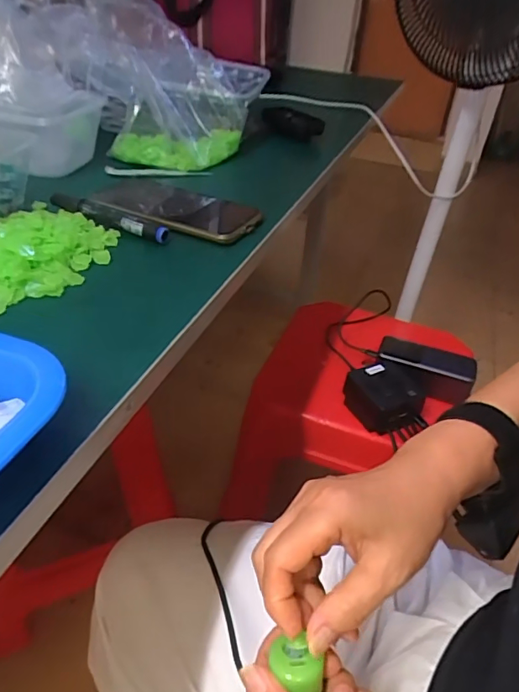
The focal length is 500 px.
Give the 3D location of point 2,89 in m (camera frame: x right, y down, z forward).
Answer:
(-0.247, -0.246, 0.475)

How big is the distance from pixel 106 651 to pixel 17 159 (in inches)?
19.52

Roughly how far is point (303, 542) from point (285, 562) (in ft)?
0.047

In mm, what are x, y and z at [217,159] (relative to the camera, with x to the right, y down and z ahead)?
(-51, -231, 613)

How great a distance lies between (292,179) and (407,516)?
59.2 centimetres

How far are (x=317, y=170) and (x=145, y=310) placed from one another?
1.679ft

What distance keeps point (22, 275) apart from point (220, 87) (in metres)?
0.365

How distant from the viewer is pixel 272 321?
4.947 ft

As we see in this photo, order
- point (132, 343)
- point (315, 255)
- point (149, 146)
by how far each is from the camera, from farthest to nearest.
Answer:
point (315, 255), point (149, 146), point (132, 343)

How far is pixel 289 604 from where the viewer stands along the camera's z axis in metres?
0.268

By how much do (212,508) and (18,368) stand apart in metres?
0.995

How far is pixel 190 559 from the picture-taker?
0.470 m

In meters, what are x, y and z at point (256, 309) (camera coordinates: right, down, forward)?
(-0.009, -0.107, 1.453)

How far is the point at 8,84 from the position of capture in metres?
0.472

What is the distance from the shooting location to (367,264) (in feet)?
6.559

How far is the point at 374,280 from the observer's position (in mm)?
2048

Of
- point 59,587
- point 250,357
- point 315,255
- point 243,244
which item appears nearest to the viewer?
point 243,244

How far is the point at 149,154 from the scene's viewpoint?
0.576 metres

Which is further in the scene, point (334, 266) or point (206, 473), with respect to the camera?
point (334, 266)

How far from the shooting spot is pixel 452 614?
368 mm

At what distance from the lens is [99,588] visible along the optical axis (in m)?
0.499

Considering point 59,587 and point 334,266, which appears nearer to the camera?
point 59,587
